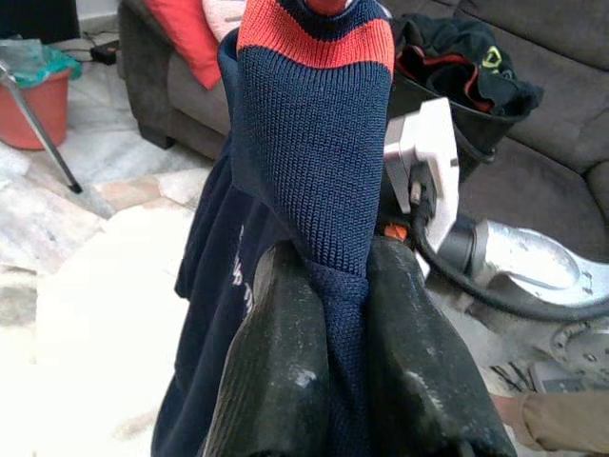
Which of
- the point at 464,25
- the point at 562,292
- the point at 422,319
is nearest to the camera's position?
the point at 422,319

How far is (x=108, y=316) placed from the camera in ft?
2.90

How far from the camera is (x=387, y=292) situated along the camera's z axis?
67 mm

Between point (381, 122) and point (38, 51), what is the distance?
126.6cm

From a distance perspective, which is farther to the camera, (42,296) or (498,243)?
(42,296)

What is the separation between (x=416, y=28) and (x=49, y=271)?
950 millimetres

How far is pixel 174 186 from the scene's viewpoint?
1.21m

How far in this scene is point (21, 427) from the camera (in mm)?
706

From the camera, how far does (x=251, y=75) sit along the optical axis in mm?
77

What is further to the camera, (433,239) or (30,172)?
(30,172)

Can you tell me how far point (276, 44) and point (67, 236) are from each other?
109.1 cm

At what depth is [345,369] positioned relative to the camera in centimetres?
6.5

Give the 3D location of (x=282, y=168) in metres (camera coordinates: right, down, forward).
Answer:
(-0.005, -0.012, 0.075)

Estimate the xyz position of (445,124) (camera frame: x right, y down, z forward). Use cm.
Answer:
(7.5, -5.7, 20.6)

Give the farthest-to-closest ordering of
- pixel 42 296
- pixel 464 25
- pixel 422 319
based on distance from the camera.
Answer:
pixel 42 296
pixel 464 25
pixel 422 319

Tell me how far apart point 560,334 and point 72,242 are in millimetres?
1056

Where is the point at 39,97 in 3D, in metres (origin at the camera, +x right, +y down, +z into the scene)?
(-0.718, -0.354, 1.019)

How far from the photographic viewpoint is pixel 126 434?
29.65 inches

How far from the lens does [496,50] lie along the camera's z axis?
0.65m

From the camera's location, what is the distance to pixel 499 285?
0.23 metres

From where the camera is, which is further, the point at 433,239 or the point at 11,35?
the point at 11,35

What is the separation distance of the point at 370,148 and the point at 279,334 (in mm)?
40

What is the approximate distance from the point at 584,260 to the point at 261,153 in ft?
0.82
